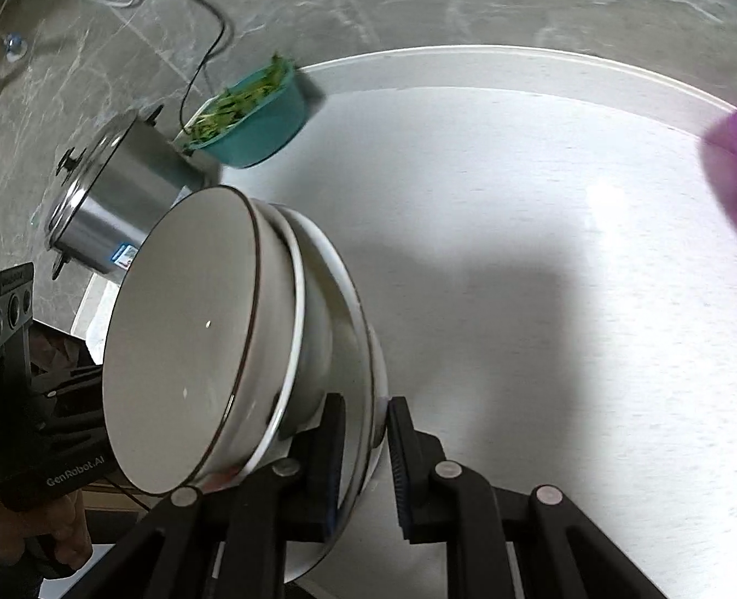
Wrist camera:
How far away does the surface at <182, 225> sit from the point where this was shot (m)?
0.132 metres.
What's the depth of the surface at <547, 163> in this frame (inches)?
10.1 inches.
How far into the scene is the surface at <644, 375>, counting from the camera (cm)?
16.9 centimetres.
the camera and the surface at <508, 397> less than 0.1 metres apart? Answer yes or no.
No.
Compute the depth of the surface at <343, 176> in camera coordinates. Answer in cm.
35.3 centimetres.
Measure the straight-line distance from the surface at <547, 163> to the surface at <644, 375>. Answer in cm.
19.7 centimetres.
